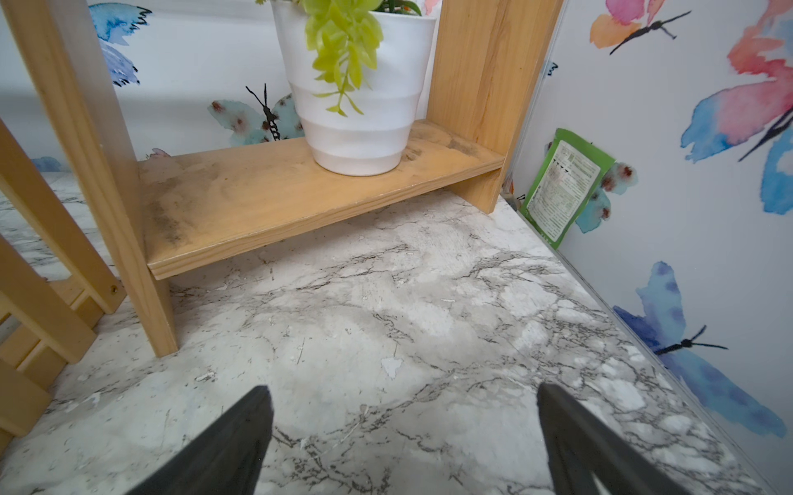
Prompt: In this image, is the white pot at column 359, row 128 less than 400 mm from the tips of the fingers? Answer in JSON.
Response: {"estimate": true}

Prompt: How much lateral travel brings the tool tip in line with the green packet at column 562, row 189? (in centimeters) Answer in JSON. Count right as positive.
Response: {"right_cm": 22.7}

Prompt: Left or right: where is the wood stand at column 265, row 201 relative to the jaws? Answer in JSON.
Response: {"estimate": "left"}

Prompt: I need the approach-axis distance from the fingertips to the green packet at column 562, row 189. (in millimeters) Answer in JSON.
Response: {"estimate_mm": 321}

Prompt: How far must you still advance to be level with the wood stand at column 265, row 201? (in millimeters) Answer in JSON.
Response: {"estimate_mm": 147}

